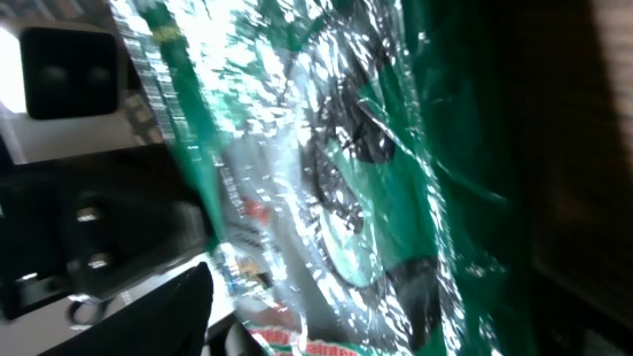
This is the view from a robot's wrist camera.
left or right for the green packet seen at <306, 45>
My answer: left.
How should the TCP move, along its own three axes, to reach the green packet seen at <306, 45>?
Move the gripper 0.5 inches to the left, 2.3 inches up and 0.3 inches forward.
